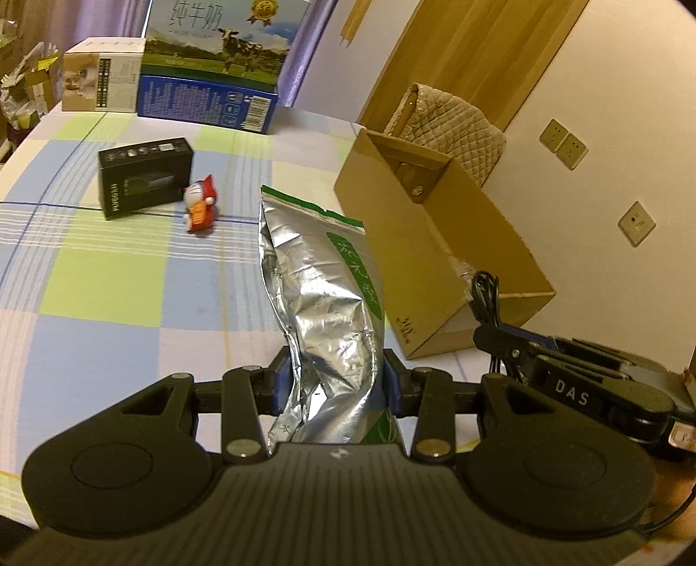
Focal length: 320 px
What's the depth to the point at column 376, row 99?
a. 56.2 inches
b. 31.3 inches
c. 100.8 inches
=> b. 31.3 inches
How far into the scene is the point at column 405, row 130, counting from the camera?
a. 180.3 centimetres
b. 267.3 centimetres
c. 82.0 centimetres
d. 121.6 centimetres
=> c. 82.0 centimetres
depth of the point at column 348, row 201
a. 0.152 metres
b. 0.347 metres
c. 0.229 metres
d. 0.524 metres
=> d. 0.524 metres
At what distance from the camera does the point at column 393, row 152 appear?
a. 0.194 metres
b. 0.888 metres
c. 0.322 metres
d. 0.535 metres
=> d. 0.535 metres
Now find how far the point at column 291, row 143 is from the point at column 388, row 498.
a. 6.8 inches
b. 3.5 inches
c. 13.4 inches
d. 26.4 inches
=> d. 26.4 inches
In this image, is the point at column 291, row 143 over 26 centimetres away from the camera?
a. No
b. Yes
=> b. Yes
